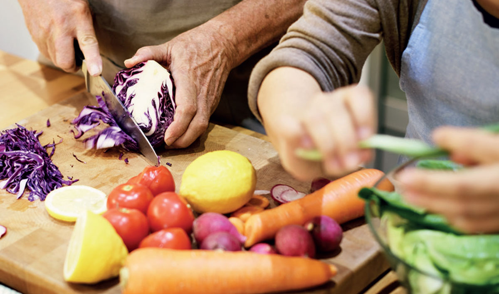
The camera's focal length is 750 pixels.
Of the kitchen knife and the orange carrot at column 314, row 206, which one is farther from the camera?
The kitchen knife, by depth.
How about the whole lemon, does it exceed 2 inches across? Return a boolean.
true
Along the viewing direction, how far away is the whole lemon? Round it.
31 inches.
